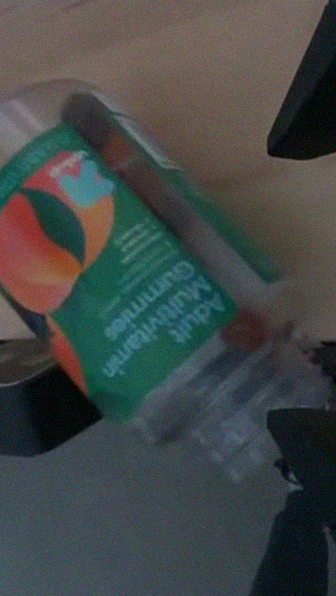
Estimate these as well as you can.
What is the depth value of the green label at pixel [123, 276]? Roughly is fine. 11 centimetres
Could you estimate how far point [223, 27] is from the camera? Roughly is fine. 15 centimetres
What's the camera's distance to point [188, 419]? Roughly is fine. 11 centimetres
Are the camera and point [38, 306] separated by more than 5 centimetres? Yes
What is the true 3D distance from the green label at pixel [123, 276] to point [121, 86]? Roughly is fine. 9 centimetres
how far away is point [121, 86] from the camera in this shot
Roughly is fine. 17 centimetres
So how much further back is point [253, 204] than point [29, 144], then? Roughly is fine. 3 centimetres
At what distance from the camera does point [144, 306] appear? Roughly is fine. 11 centimetres
